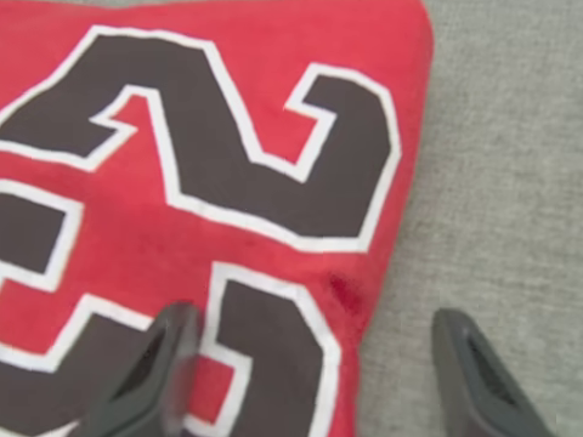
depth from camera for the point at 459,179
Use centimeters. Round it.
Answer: I'd estimate 13 cm.
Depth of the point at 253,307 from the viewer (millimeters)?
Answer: 99 mm or so.
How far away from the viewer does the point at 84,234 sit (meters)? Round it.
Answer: About 0.11 m from the camera.
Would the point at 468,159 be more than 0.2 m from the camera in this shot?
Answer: No
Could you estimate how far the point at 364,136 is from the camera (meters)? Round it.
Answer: The camera is 0.11 m from the point at 364,136.
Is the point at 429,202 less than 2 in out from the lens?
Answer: No
